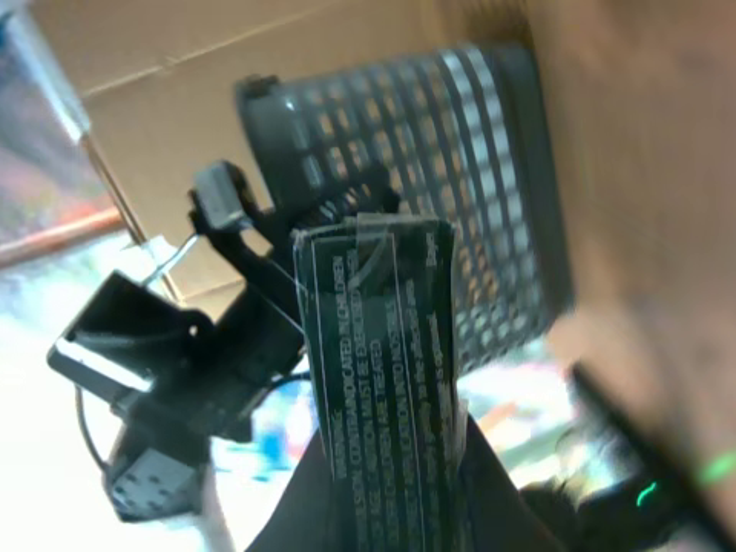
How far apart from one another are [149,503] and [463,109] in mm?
408

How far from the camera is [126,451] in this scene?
31.8cm

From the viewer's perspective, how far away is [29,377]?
0.983m

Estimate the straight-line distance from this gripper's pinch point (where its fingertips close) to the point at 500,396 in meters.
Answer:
1.054

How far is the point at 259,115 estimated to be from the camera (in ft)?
1.472

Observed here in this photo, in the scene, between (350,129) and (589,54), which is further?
(350,129)

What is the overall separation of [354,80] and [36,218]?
0.701 metres

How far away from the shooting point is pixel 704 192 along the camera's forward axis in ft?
0.981

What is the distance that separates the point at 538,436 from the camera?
112.5 centimetres

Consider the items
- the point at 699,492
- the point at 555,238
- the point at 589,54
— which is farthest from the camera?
the point at 555,238

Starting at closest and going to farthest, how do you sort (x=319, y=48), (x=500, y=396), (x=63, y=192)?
(x=319, y=48) → (x=63, y=192) → (x=500, y=396)

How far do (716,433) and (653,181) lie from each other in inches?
8.00

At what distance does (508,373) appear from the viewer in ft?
3.483

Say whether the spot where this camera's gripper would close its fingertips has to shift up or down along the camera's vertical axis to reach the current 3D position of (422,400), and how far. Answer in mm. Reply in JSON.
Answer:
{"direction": "up", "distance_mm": 18}

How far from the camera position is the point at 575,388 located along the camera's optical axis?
638mm

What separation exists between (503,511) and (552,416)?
1159 millimetres

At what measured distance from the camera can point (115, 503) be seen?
1.077 feet

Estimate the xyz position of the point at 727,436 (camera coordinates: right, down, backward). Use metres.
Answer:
(0.270, 0.121, -0.365)

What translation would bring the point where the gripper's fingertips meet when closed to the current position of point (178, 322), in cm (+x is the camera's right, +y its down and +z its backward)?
(-12.2, -0.5, -22.2)

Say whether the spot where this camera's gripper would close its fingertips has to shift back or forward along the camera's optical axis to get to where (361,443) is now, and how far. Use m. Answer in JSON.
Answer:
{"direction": "back", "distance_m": 0.027}

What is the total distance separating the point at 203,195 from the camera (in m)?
0.318

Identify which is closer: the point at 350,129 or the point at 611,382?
the point at 350,129

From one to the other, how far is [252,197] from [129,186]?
0.632 m

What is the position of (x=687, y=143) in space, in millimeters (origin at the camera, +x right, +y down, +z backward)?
(198, -82, -300)

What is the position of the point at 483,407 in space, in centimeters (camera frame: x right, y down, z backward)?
(25.5, 28.9, -109.1)

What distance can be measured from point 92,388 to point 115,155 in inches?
25.31

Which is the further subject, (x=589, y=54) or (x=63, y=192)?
(x=63, y=192)
